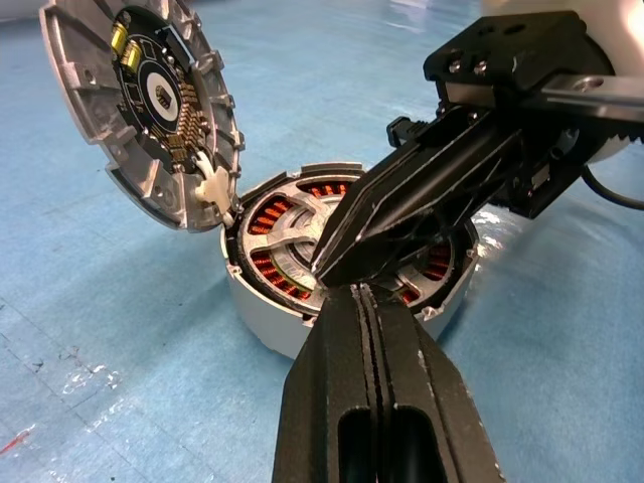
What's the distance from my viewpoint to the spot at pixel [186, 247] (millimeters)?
191 mm from the camera.
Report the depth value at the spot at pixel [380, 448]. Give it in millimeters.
Roughly 64 mm.
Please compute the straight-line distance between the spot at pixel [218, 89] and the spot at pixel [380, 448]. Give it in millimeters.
It's about 148 mm.
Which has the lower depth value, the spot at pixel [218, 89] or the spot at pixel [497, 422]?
The spot at pixel [497, 422] is closer.
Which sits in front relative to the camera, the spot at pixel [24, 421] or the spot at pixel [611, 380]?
It's the spot at pixel [24, 421].
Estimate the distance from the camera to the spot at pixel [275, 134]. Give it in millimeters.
Approximately 275 mm.
